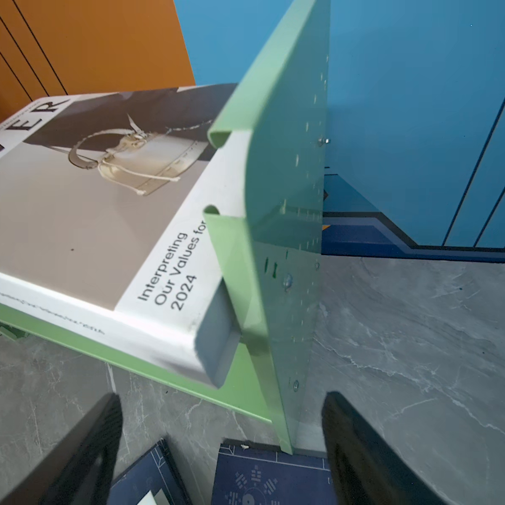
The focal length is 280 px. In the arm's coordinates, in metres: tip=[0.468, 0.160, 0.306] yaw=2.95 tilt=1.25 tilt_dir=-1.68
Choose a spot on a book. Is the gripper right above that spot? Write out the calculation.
Book: at (54, 219)
Spot straight below the gripper: (284, 498)
Gap right in the picture: about -0.079 m
Gap up in the picture: about 0.080 m
Picture right, in the arm's axes = (cos(yaw), sin(yaw)) = (cos(2.95), sin(2.95)) = (-0.982, 0.190)
Picture up, in the arm's axes = (-sin(yaw), cos(yaw)) = (-0.190, -0.982)
Move = gap right * picture right + gap up * picture up = -0.079 * (-0.982, 0.190) + 0.080 * (-0.190, -0.982) = (0.062, -0.094) m
Target = tip + move = (0.468, 0.160) + (0.062, -0.094) = (0.530, 0.066) m
Distance to move = sqrt(0.062^2 + (-0.094)^2) = 0.113 m
Lined up (within 0.02 m)? 0.113 >= 0.02, so no
